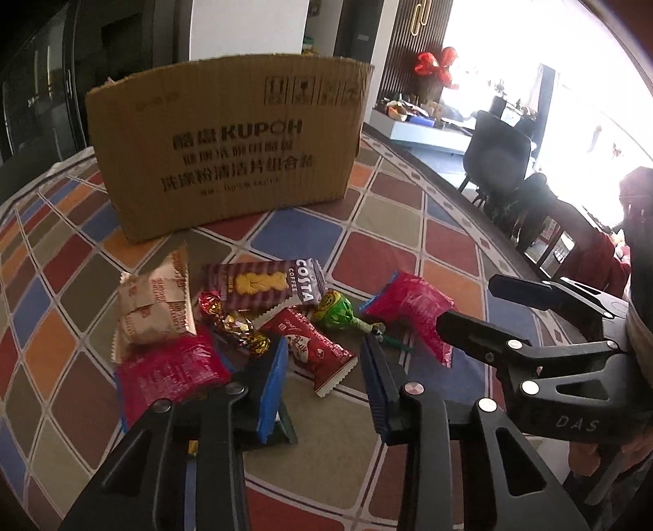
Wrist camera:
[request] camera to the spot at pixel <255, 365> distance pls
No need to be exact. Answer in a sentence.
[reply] It's about 0.09 metres away.
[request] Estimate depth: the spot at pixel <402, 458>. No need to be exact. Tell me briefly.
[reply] Estimated at 0.12 metres.
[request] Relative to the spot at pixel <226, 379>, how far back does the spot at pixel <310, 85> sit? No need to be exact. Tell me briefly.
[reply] Roughly 0.03 metres.
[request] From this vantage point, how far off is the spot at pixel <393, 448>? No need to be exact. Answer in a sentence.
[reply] The camera is 0.12 metres from the spot at pixel <393, 448>.
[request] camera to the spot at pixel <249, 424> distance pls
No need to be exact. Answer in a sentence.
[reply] I'd estimate 0.06 metres.
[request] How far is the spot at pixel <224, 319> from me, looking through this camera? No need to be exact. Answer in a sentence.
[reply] It's about 0.14 metres away.
